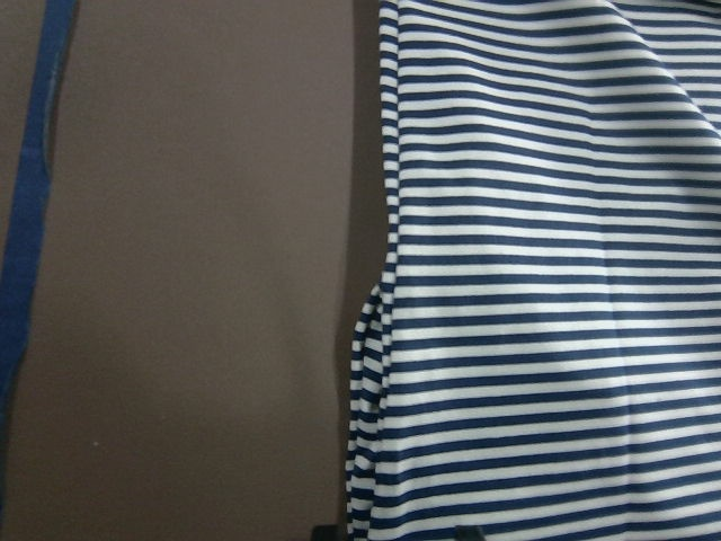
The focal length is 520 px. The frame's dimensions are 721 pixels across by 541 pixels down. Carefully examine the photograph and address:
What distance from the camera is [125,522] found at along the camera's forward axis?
0.15 meters

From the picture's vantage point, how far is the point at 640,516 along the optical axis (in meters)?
0.17

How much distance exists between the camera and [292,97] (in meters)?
0.18

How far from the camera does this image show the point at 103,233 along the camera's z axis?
0.537 ft

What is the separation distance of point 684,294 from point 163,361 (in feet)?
0.61

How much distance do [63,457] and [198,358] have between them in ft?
0.15

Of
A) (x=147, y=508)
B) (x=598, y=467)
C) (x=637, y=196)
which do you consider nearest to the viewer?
(x=147, y=508)

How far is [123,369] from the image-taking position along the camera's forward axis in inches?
6.24

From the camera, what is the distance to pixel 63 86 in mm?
169

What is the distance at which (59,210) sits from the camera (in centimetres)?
16.2

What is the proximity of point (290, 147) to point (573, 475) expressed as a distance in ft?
0.47

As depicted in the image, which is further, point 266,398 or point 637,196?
point 637,196

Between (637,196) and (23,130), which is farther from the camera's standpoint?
(637,196)

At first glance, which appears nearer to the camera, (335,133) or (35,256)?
(35,256)

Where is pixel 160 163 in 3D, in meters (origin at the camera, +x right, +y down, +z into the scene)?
(-0.065, -0.036, 0.171)

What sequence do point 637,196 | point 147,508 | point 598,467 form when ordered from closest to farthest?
point 147,508 < point 598,467 < point 637,196

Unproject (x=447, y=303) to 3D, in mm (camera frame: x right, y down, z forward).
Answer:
(29, 10, 174)

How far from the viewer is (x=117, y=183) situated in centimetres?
16.7

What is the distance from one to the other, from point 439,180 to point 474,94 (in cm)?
3.6

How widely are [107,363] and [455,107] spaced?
143mm

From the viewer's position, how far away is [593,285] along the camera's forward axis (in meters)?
0.19

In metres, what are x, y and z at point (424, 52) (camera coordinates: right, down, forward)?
(0.023, -0.080, 0.189)

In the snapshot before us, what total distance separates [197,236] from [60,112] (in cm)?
5.9
